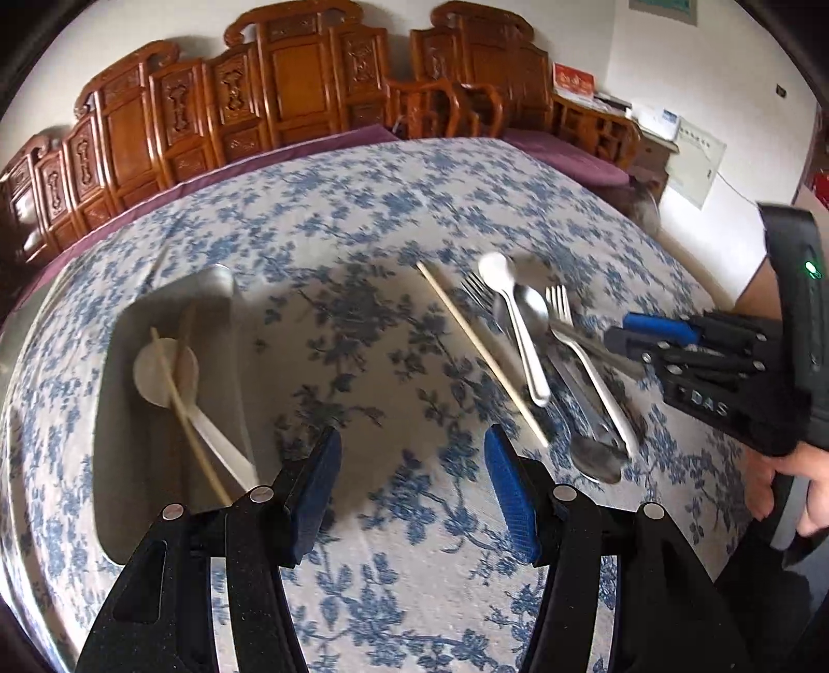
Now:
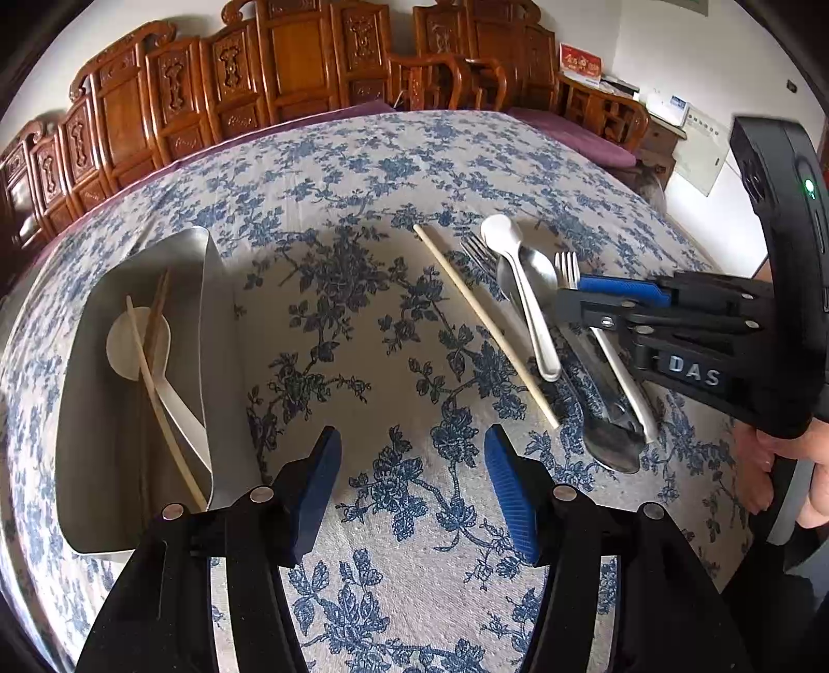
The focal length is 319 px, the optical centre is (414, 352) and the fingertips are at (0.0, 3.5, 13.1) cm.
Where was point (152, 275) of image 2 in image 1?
[176, 309]
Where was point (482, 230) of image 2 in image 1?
[480, 268]
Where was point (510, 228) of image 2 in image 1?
[505, 266]
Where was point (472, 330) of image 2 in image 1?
[471, 362]
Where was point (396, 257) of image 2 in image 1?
[402, 294]
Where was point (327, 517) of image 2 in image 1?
[348, 525]
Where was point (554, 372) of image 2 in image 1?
[544, 398]
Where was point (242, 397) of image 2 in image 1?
[269, 423]
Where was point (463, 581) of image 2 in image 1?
[468, 578]
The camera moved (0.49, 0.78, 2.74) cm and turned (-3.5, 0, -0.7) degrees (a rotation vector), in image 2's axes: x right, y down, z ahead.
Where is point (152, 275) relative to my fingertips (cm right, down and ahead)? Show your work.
Match in image 1: (176, 309)
Lens distortion: too large to triangulate
Estimated depth: about 17.9 cm
Right of the camera: about -20.2 cm
Down from the camera: about -5.9 cm
Offset = (right, down, depth) - fingertips = (-20.2, -5.9, 17.9) - (0.0, 3.5, 13.1) = (-20.2, -9.4, 4.8) cm
Between the fingers? no
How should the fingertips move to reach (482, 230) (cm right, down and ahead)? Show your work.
Match in image 1: (480, 268)
Lens distortion: too large to triangulate
Estimated depth: about 23.2 cm
Right of the camera: about 5.3 cm
Down from the camera: about -9.5 cm
Offset = (right, down, depth) - fingertips = (5.3, -9.5, 23.2) - (0.0, 3.5, 13.1) = (5.3, -13.0, 10.1) cm
Between the fingers? no
